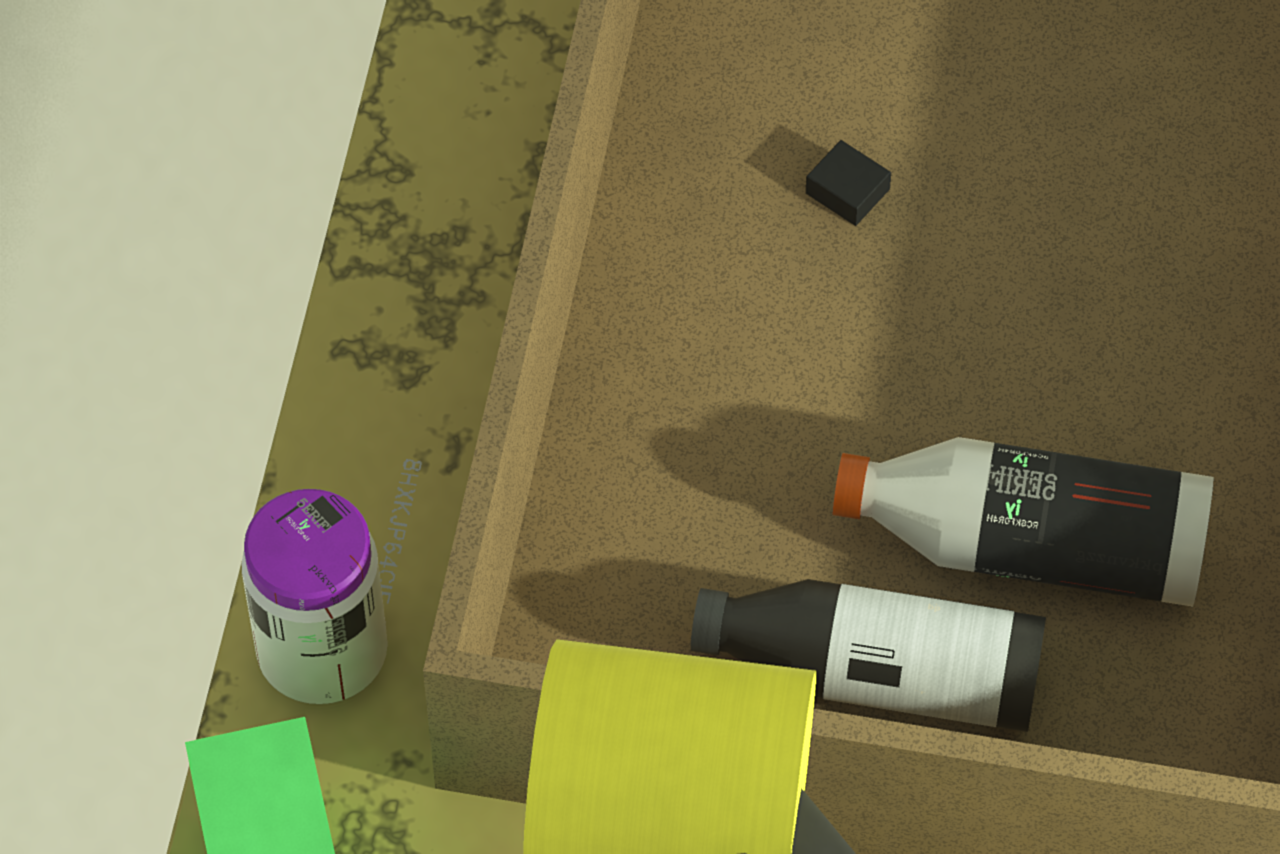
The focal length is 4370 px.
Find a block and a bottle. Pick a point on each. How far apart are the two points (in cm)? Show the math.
Block: pixel (848, 182), depth ≈ 217.9 cm
Bottle: pixel (884, 648), depth ≈ 200.8 cm
Offset in the image plane ≈ 22.4 cm
Depth offset = 217.9 − 200.8 = 17.1 cm
Total distance = √(offset in the image plane² + depth offset²) = √(22.4² + 17.1²) = 28.2 cm
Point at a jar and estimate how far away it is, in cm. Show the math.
Location: (314, 596)
Opposite edges: (248, 607), (380, 585)
Size in the image = √((380 − 248)² + (607 − 585)²) = 134 px
Physical size ≈ 6.0 cm
Distance = focal length × physical size ÷ size in the image = 4370 × 6.0 ÷ 134 = 195.7 cm
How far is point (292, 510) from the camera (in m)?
1.99
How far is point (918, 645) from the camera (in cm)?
200.7
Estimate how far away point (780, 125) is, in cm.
221.6
